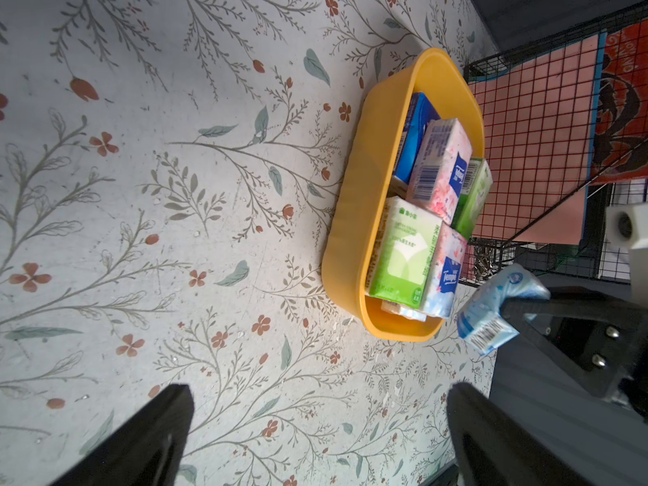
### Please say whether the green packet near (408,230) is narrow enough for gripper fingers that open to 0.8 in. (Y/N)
N

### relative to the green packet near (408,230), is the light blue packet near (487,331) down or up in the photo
down

